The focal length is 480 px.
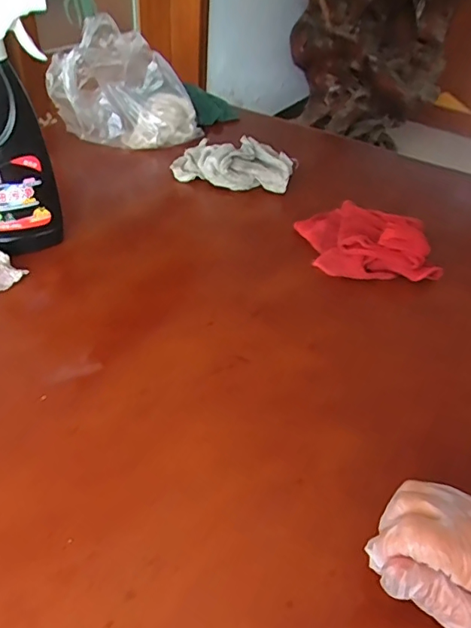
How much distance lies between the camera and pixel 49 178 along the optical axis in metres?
0.509

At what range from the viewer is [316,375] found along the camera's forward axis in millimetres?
455

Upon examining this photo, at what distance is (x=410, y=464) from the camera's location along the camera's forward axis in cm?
38.7

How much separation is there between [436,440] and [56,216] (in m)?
0.448

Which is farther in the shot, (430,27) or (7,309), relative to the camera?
(430,27)

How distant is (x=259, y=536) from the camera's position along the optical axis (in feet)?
1.103

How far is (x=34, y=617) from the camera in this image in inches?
11.27

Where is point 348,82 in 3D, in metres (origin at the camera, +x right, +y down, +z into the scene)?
(0.493, -1.008, 2.107)

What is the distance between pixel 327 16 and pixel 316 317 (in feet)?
6.084

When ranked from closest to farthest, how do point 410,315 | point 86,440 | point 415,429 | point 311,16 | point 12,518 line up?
point 12,518 → point 86,440 → point 415,429 → point 410,315 → point 311,16

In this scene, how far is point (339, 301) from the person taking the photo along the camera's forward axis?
53.3cm

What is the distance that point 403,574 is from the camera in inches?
10.75

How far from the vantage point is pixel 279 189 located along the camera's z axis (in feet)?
2.253

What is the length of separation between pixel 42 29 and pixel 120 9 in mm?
393

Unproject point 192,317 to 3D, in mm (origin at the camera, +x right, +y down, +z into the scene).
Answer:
(-44, 3, 494)

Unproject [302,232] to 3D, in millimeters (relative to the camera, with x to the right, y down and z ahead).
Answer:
(85, -104, 617)

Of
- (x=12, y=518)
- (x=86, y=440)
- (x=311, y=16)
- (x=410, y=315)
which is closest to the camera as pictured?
(x=12, y=518)

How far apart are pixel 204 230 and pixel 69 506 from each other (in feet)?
1.216

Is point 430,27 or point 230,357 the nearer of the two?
point 230,357

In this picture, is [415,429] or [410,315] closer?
[415,429]

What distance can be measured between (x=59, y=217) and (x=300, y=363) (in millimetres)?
313

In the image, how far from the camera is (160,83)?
0.744m

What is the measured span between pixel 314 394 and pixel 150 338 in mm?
163
